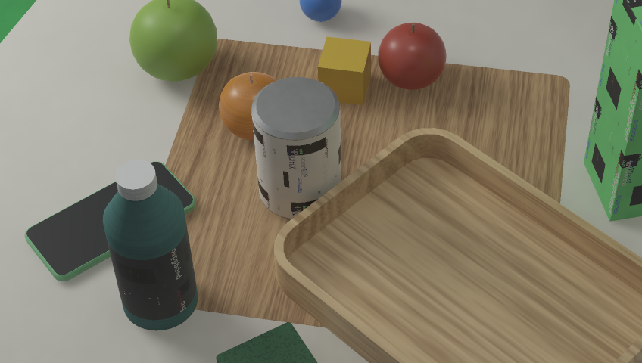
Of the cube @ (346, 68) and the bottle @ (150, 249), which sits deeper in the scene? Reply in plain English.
Of the two, the cube @ (346, 68) and the bottle @ (150, 249), the farther is the cube.
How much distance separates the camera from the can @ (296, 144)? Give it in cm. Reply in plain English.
The depth of the can @ (296, 144) is 105.4 centimetres.
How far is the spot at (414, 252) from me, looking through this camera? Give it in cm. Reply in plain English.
The spot at (414, 252) has a depth from the camera of 110.0 centimetres.
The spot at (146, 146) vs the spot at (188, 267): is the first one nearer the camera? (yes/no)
No
